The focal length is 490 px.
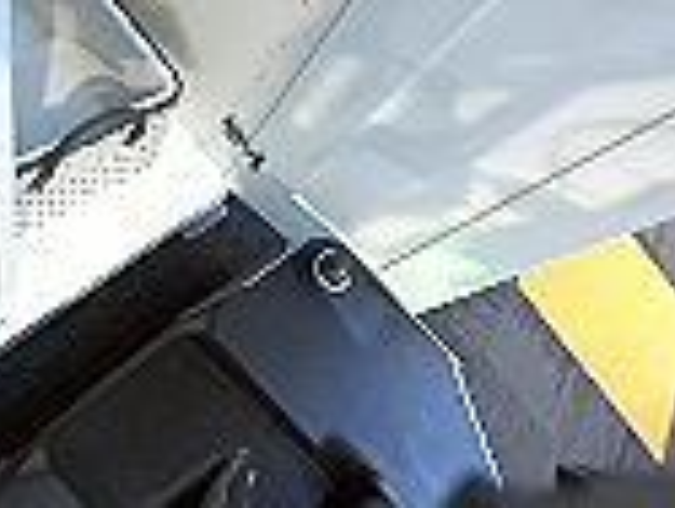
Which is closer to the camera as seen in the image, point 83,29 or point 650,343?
point 83,29

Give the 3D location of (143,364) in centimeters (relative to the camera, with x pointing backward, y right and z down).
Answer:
(-52.8, -21.8, 12.4)

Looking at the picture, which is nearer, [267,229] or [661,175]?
[661,175]

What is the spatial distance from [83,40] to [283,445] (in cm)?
64.0

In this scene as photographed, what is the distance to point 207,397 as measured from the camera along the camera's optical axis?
535 millimetres

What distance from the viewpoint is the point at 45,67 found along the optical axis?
0.706 m

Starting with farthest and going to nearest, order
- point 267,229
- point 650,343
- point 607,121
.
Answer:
point 650,343 → point 267,229 → point 607,121

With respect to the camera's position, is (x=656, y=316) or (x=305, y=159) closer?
(x=305, y=159)

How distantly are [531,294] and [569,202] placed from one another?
752 mm

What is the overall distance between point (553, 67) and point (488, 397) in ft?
2.611

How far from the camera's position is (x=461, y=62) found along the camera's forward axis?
0.529 m

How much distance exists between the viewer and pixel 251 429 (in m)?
0.533

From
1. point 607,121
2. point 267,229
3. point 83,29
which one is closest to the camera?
point 607,121

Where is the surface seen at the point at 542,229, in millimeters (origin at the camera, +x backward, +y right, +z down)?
(-616, 252, -30)

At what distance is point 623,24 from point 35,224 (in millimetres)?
691

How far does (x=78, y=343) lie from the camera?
0.695 meters

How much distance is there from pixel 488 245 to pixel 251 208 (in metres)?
0.463

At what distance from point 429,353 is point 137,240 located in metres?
0.460

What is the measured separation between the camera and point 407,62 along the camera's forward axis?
21.99 inches

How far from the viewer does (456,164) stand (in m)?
0.617

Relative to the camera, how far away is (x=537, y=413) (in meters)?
1.153

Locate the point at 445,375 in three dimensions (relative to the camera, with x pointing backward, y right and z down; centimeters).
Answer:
(-65.4, 14.3, 16.3)

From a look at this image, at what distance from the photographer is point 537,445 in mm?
1114
